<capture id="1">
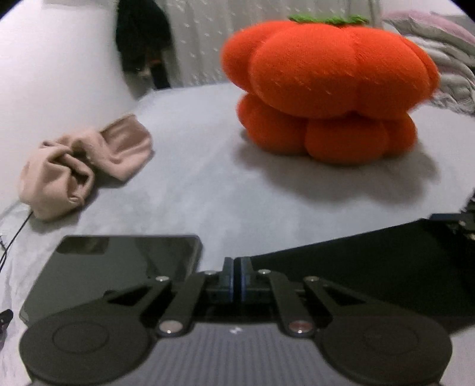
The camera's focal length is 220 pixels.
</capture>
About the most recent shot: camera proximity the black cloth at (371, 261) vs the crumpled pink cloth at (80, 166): the black cloth
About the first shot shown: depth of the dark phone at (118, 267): 22 centimeters
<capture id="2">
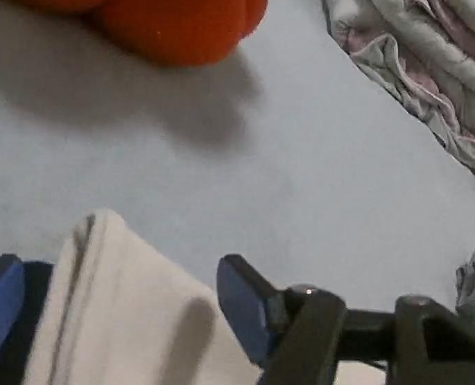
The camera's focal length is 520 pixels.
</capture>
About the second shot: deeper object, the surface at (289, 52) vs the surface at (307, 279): the surface at (289, 52)
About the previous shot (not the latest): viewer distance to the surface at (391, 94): 17 centimeters
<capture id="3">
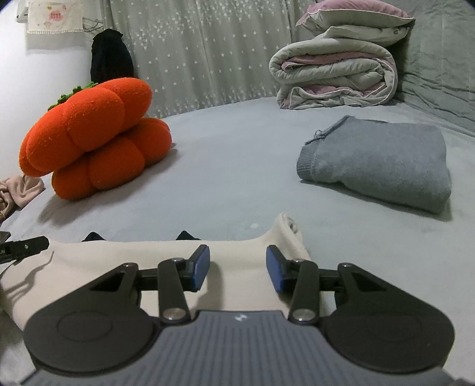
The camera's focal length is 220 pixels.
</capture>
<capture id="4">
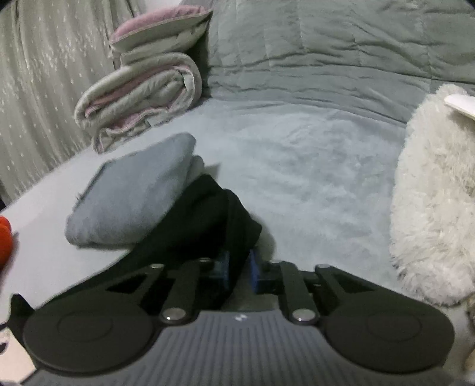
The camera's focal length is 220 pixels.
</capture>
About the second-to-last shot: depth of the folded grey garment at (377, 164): 20 centimeters
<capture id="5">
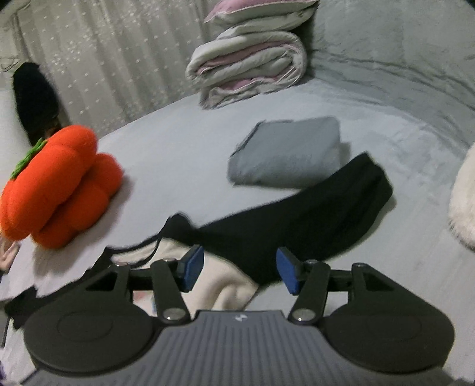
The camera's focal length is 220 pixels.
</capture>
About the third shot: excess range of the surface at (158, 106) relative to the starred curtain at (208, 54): 35 centimeters
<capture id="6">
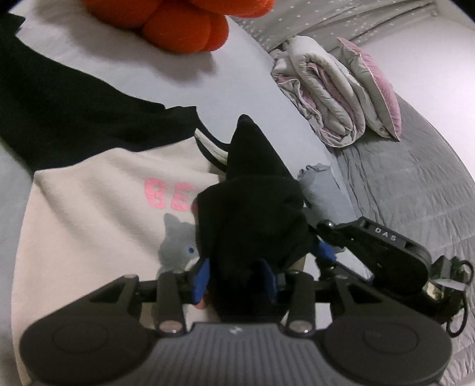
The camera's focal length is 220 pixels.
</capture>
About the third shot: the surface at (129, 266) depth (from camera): 8 centimeters
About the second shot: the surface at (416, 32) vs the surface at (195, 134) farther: the surface at (416, 32)
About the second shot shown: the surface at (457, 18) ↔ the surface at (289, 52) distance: 44 centimeters
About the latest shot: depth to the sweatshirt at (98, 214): 14 centimeters
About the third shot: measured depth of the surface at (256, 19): 159 centimeters
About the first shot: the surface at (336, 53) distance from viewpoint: 17 centimeters
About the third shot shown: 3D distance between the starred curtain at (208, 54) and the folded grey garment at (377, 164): 214 centimeters
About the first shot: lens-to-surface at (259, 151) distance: 38 centimeters
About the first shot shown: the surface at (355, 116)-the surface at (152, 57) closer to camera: the surface at (355, 116)
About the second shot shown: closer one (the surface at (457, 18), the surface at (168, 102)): the surface at (168, 102)
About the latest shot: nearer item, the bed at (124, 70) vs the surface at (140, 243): the surface at (140, 243)
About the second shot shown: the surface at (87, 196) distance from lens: 22 centimeters
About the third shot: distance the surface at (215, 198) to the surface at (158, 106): 227 centimeters
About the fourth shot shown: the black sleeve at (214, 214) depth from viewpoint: 15 centimeters
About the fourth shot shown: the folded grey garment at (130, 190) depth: 22 centimeters
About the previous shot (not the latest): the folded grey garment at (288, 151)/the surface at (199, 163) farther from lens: the surface at (199, 163)
